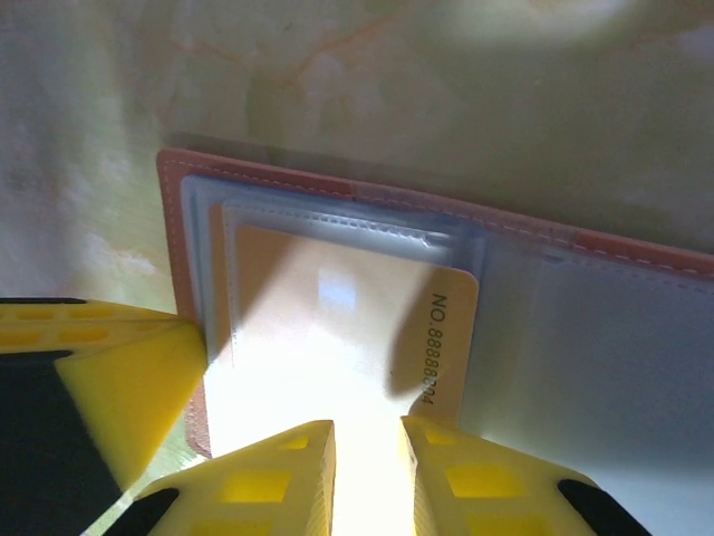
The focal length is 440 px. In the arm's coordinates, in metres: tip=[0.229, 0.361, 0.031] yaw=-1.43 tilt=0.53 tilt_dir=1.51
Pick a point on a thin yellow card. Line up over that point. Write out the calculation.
Thin yellow card: pixel (336, 324)
Spot straight below the gripper: (394, 406)
Offset right in the image ≈ -0.014 m
Offset up in the image ≈ 0.020 m
Image right, in the arm's axes = (cos(yaw), sin(yaw)) = (cos(-1.43), sin(-1.43)) = (0.140, -0.990)
Image up, in the arm's axes = (-sin(yaw), cos(yaw)) = (0.990, 0.140)
Move = offset right * image right + offset up * image up = -0.014 * (0.140, -0.990) + 0.020 * (0.990, 0.140) = (0.018, 0.017) m
Target = tip + move = (0.229, 0.361) + (0.018, 0.017) = (0.247, 0.378) m
Length of the move = sqrt(0.018^2 + 0.017^2) = 0.025 m
Lined up before moving (within 0.02 m)? 0.025 >= 0.02, so no
